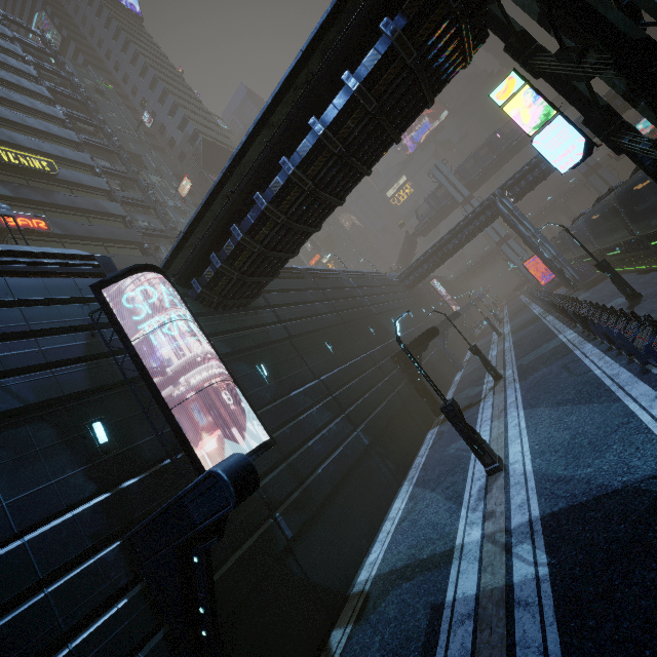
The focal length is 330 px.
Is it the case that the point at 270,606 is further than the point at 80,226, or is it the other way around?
the point at 80,226

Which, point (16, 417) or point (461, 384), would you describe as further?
point (461, 384)

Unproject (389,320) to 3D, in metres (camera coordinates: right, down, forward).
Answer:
(5.19, -0.65, 27.89)

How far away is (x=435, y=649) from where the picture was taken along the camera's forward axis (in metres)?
6.00

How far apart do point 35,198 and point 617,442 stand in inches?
1279

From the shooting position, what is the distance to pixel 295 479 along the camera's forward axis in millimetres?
10523

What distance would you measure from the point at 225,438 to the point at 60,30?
75.9 meters

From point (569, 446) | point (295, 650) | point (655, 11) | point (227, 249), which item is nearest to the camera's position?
point (655, 11)

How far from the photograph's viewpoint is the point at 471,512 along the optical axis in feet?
30.0

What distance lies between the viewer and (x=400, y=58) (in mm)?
8125

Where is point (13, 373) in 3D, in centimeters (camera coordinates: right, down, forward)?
(-686, 97, 716)

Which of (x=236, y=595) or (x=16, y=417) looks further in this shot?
(x=236, y=595)

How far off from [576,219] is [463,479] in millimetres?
28827

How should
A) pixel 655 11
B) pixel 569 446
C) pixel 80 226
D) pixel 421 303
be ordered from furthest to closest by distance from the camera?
pixel 421 303 > pixel 80 226 > pixel 569 446 > pixel 655 11

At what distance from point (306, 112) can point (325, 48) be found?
154cm

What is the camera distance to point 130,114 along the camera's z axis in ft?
151

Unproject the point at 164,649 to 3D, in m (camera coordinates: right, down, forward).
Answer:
(-3.03, 5.94, 6.09)

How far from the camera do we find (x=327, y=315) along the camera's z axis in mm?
19672

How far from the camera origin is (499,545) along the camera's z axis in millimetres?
7262

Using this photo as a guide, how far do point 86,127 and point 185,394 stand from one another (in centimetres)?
4291

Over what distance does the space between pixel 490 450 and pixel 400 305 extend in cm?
2321

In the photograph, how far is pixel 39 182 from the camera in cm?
2378

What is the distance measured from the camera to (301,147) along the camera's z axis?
9414 mm
